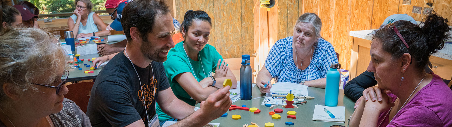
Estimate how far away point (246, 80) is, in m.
1.931
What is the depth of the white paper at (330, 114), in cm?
168.2
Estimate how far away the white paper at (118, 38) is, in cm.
429.3
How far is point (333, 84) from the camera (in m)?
1.768
